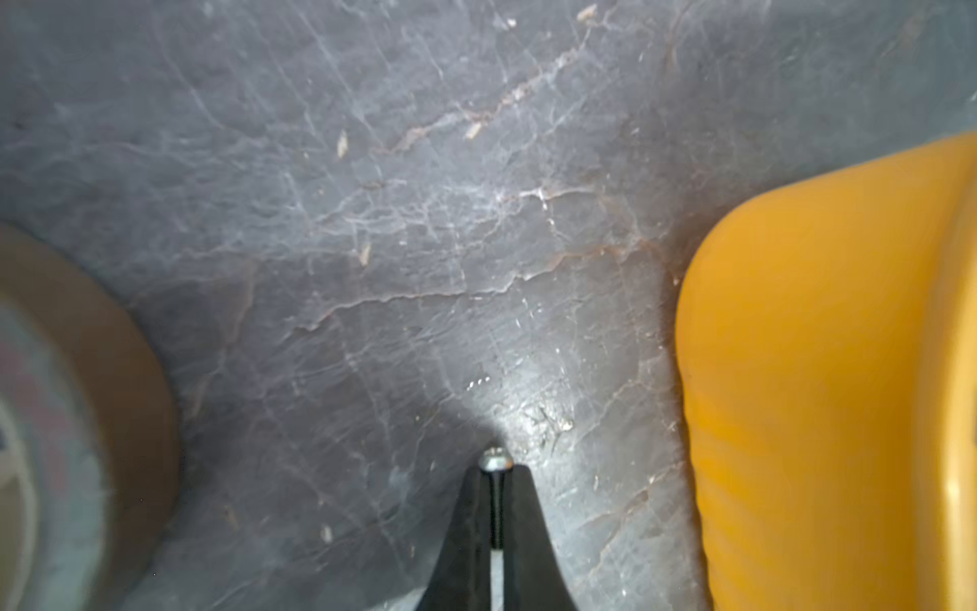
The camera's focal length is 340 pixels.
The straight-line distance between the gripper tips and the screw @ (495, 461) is 8 mm.
